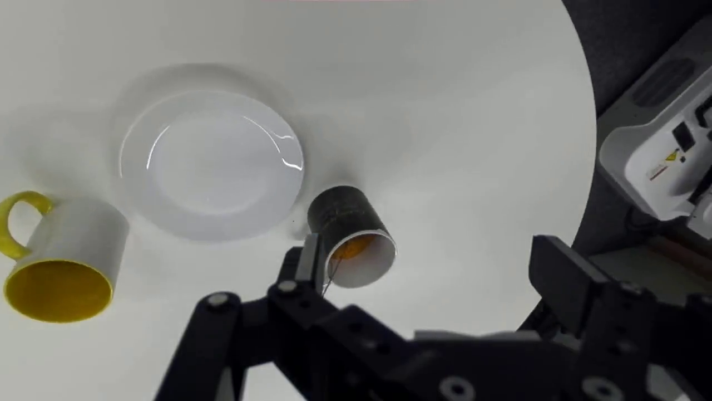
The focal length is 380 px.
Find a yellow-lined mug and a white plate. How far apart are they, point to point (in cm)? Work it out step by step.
Yellow-lined mug: pixel (60, 283), depth ≈ 39.1 cm
White plate: pixel (211, 163), depth ≈ 41.8 cm
Gap across the image ≈ 19.2 cm
Depth gap = 41.8 - 39.1 = 2.7 cm
Distance = √(gap across the image² + depth gap²) = √(19.2² + 2.7²) = 19.4 cm
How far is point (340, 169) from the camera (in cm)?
47.6
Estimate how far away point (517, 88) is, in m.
0.488
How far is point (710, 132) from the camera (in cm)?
141.9
